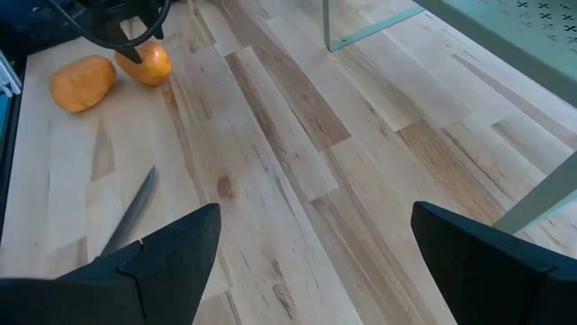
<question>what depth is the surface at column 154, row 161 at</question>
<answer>14.0 in.</answer>
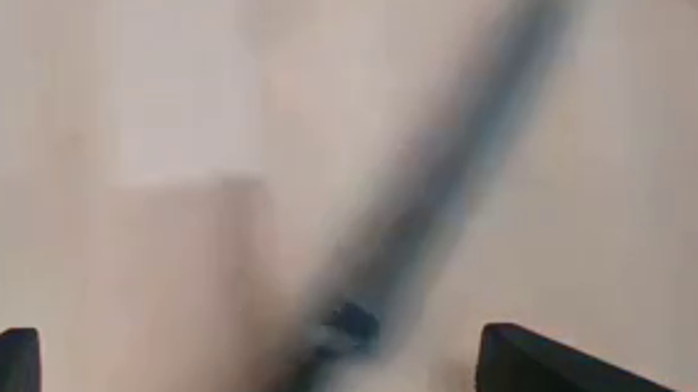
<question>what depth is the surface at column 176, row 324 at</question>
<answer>8.6 in.</answer>
